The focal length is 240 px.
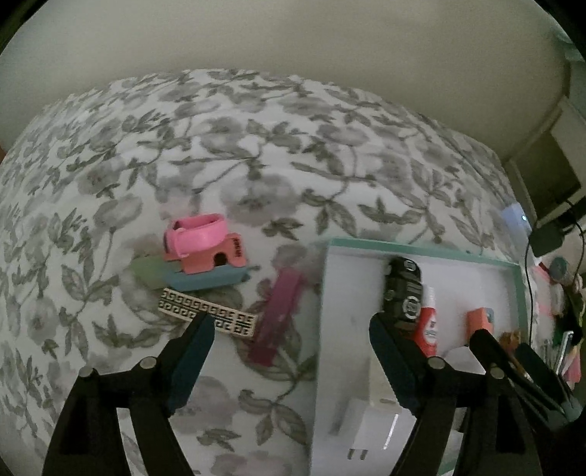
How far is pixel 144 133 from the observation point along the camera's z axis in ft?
0.848

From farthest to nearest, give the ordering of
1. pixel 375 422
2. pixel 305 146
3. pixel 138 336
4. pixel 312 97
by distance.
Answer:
pixel 312 97, pixel 305 146, pixel 138 336, pixel 375 422

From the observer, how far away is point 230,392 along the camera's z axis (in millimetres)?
154

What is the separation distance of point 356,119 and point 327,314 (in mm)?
278

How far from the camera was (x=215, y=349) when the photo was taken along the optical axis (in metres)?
0.168

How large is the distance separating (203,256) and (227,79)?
1.075 ft

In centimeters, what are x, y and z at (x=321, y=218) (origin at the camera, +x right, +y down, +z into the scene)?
(2.8, -1.9, 23.1)

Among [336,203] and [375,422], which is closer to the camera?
[375,422]

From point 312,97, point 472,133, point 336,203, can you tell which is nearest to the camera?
point 336,203

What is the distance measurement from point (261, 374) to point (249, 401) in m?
0.027

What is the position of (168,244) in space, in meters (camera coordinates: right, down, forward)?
(-0.087, 0.003, 0.148)

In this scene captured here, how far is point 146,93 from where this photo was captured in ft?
1.000

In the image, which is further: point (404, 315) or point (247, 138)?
point (247, 138)

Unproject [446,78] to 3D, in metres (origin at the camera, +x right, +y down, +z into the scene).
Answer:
(0.310, -0.330, 0.321)

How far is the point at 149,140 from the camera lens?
253 mm

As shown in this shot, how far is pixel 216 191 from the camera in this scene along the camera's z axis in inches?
8.98

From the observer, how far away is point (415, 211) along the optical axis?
253 millimetres

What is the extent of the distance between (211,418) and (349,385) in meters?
0.118

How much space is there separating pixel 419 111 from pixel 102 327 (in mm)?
627

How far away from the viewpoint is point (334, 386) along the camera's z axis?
0.537ft

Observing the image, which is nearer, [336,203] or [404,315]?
[404,315]

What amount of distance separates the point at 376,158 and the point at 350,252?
14.4cm

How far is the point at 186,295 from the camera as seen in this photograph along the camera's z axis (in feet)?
0.557
